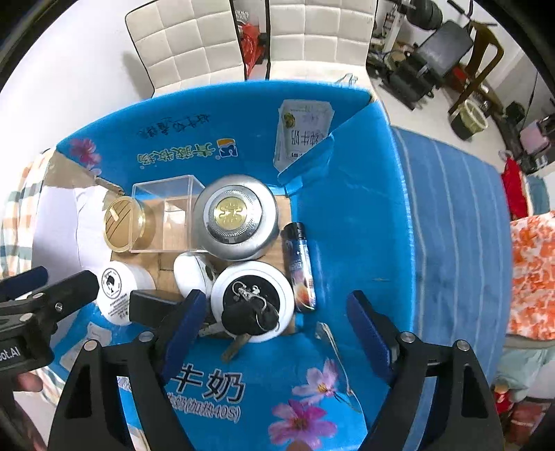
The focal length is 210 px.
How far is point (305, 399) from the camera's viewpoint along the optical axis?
0.409 ft

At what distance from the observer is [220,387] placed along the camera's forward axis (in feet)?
0.455

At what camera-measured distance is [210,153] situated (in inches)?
6.87

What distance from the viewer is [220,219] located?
0.156m

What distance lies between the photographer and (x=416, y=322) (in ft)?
0.635

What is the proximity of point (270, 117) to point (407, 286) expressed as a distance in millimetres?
146

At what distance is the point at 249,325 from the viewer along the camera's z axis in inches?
6.48

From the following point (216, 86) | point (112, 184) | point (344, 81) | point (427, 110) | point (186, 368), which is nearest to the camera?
point (216, 86)

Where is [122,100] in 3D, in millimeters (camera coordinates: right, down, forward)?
(-682, -609, 628)

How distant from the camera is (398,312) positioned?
100 mm

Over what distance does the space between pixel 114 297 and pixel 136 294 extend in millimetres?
45

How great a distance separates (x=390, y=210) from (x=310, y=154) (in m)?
0.089

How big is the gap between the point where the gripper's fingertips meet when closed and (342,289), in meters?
0.051

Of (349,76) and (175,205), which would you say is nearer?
(175,205)

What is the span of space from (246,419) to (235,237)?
13.7 cm

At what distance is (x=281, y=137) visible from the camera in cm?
16.0

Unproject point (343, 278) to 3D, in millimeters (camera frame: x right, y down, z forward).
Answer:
(49, 30, 146)

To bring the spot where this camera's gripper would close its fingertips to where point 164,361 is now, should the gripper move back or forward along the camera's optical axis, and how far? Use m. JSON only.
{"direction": "back", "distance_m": 0.069}

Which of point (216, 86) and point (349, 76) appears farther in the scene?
point (349, 76)

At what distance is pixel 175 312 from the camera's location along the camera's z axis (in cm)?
8.6

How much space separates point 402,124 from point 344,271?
1.386 meters

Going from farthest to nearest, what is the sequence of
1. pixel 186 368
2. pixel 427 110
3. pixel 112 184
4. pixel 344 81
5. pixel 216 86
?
1. pixel 427 110
2. pixel 344 81
3. pixel 112 184
4. pixel 186 368
5. pixel 216 86

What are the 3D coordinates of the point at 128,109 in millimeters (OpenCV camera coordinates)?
(-122, -106, 124)

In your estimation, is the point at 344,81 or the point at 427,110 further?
the point at 427,110

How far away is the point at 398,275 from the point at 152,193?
24.2 cm

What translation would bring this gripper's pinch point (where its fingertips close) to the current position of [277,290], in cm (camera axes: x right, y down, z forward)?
(0.1, 0.8, 4.4)

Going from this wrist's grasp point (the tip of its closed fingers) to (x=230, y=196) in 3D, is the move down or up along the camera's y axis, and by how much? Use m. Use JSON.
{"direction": "up", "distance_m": 0.066}
